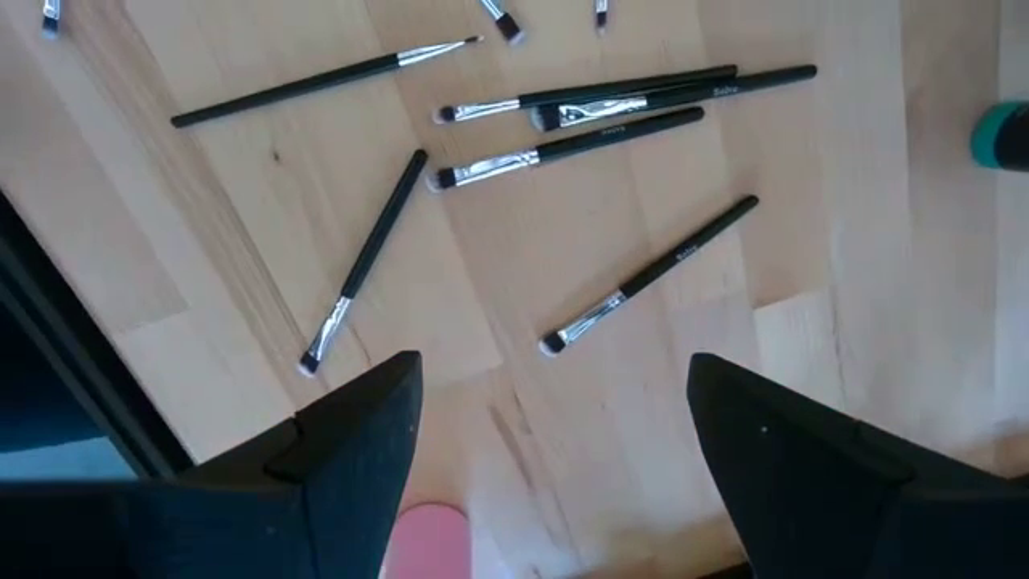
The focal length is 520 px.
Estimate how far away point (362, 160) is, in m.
0.25
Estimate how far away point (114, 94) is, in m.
0.23
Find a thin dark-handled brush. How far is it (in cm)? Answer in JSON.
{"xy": [563, 336], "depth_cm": 28.5}
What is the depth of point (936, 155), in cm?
27.0
